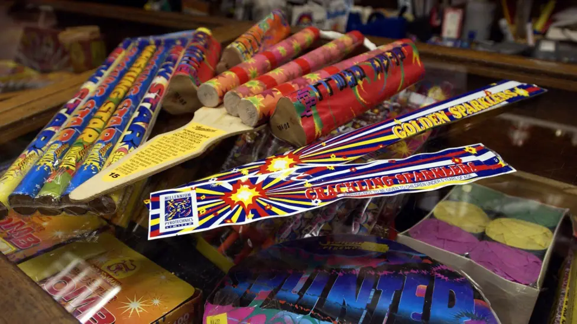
- true length of the sparkler packet at (314, 188) (inches): 9.5
- the cardboard firework tube at (67, 138) z-depth (inches): 18.2
